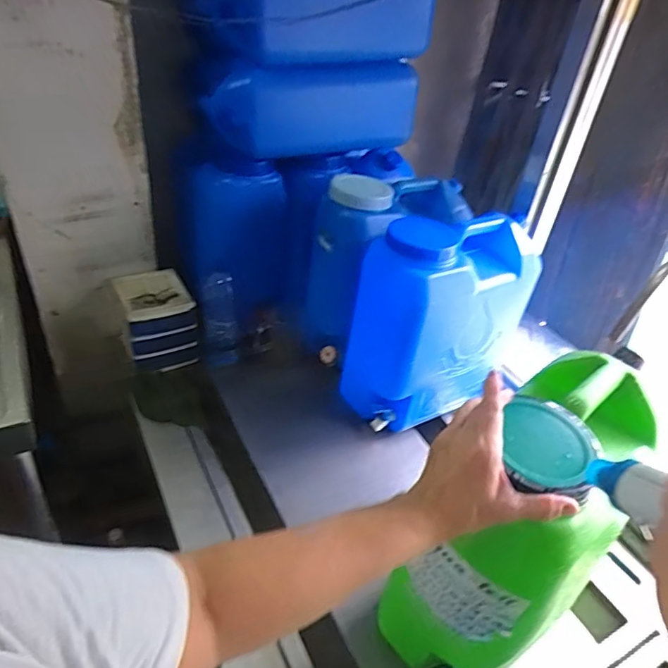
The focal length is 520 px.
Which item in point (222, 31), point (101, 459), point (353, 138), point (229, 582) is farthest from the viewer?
point (101, 459)

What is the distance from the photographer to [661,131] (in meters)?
1.183

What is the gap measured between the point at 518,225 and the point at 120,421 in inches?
40.70

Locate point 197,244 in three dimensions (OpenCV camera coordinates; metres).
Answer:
(-0.306, -0.202, 1.162)

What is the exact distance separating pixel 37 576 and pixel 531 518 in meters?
0.374

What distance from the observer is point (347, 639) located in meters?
0.716

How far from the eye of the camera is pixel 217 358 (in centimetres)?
112.3

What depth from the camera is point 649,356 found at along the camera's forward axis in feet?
4.134

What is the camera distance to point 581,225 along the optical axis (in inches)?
53.47

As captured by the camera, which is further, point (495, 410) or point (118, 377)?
point (118, 377)

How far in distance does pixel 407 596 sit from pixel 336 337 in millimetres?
643

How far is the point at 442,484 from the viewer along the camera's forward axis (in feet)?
1.503

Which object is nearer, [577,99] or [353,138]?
[577,99]

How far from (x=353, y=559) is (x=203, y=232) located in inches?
35.11

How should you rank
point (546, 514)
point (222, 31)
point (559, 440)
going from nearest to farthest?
point (546, 514), point (559, 440), point (222, 31)

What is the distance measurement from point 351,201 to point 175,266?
1.479 ft

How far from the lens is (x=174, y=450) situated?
38.01 inches

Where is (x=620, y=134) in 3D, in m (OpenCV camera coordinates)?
(0.701, -0.489, 1.265)

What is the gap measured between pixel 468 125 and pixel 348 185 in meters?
0.880

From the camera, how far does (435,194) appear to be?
1.124 meters

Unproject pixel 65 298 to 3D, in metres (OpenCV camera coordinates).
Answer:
(-0.579, -0.077, 1.117)

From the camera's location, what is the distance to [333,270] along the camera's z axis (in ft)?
3.550
